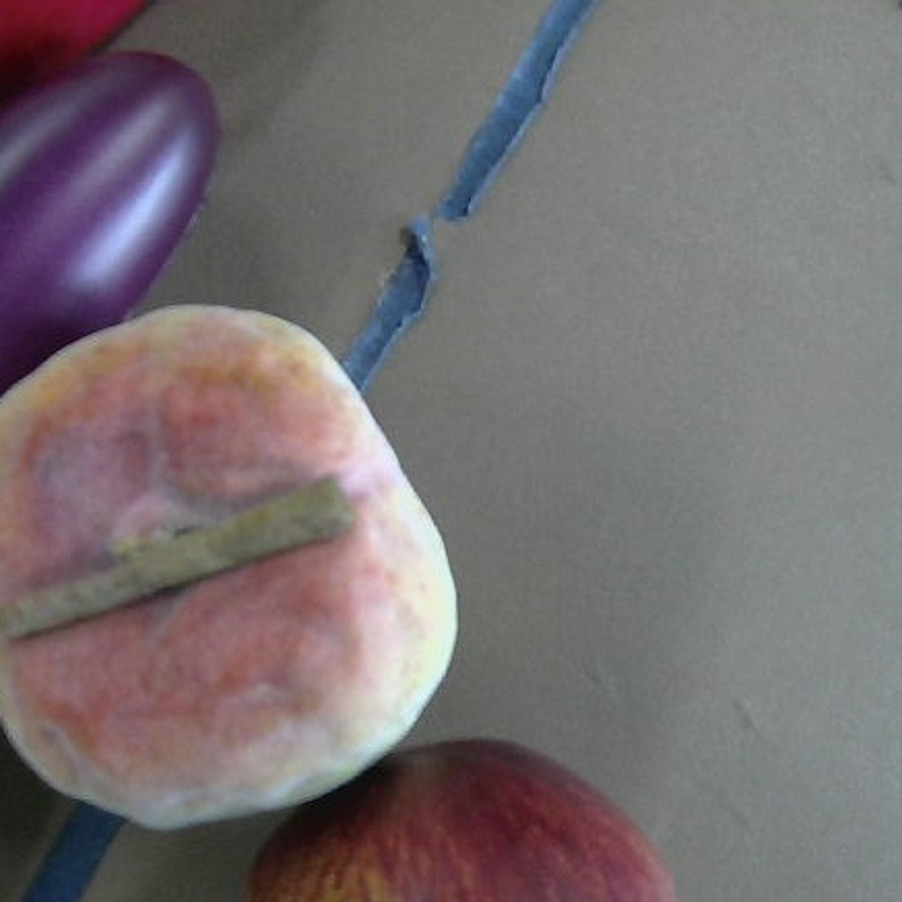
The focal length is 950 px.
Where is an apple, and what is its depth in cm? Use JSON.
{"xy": [463, 867], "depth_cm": 12.9}
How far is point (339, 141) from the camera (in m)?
0.202
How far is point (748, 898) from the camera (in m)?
0.200
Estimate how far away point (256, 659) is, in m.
0.123
